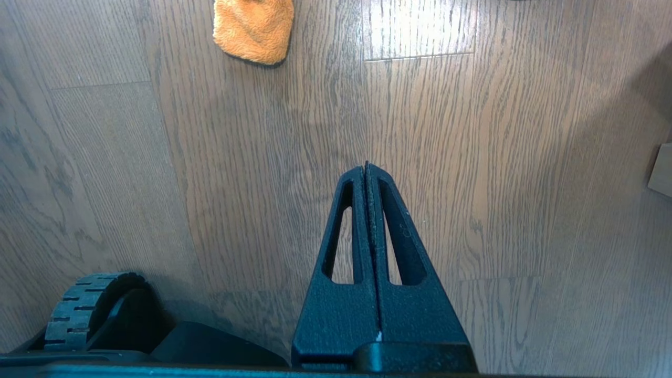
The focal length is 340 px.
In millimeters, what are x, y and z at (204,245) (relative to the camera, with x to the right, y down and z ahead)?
(-183, 77, 479)

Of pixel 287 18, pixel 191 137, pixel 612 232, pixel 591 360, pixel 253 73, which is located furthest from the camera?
pixel 591 360

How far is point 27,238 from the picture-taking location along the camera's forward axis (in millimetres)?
483

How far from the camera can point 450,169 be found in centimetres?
43.2

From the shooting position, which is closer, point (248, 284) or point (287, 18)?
point (287, 18)

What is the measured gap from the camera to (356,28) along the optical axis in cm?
37.3

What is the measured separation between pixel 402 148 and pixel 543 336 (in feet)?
1.349

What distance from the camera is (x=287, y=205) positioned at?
0.453m

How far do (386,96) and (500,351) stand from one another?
1.527ft

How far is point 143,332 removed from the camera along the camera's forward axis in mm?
471

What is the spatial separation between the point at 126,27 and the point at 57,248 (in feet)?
1.105

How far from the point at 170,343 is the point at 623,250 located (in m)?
0.664

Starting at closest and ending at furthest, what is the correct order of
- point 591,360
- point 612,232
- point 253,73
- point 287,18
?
point 287,18
point 253,73
point 612,232
point 591,360

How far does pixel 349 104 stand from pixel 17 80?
0.401 meters

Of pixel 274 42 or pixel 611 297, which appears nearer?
pixel 274 42

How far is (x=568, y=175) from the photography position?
17.20 inches

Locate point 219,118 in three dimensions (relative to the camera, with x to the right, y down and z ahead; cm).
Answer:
(-14.0, -9.1, 41.4)

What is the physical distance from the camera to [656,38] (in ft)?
1.238

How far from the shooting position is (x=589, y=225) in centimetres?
46.6

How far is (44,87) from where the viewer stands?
40.4 centimetres

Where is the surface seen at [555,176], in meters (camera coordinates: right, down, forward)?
(0.297, -0.021, 0.438)

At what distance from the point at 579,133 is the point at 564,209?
107 millimetres

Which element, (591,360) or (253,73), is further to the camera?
(591,360)
